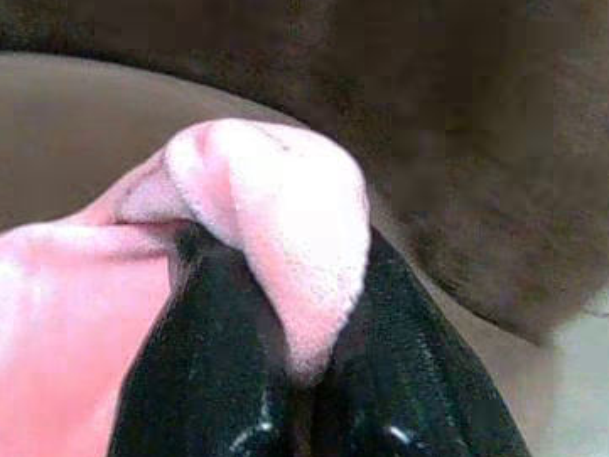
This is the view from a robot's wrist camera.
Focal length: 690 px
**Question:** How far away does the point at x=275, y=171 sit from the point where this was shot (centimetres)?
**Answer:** 7.7 centimetres.

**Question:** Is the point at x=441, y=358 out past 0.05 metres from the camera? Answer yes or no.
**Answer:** Yes.

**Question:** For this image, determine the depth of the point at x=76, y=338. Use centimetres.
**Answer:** 11.7 centimetres.

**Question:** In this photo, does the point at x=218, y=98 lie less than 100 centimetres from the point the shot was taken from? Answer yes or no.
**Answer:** Yes.

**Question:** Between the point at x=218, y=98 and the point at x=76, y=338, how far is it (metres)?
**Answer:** 0.580 metres.

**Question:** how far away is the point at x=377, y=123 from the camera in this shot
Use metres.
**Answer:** 0.590 metres.

